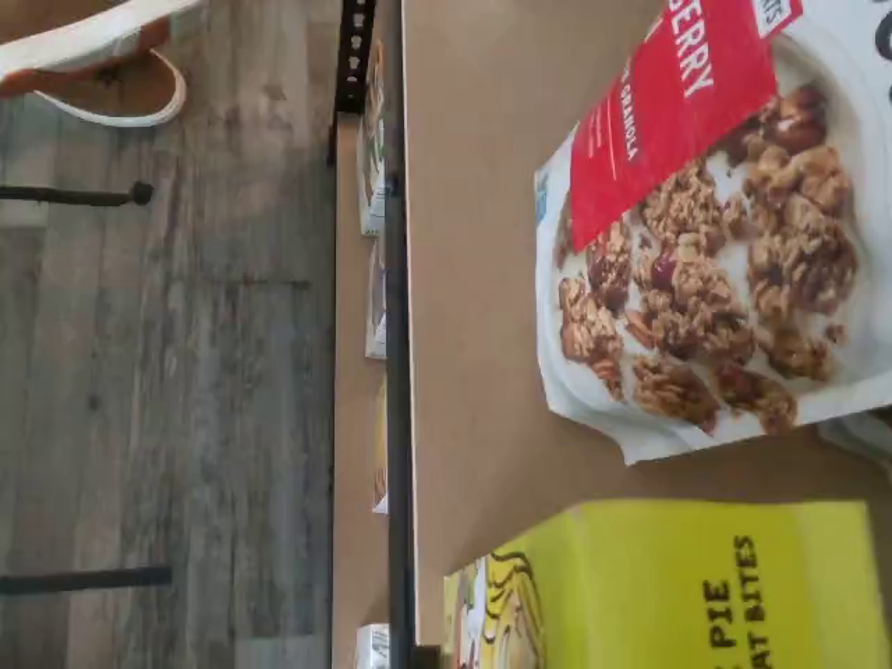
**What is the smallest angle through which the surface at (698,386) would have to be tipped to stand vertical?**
~3 deg.

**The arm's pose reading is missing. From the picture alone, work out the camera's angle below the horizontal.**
~68 deg.

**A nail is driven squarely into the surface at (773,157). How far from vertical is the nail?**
~70 deg.

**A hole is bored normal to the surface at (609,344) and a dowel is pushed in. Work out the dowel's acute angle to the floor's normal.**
~82 deg.

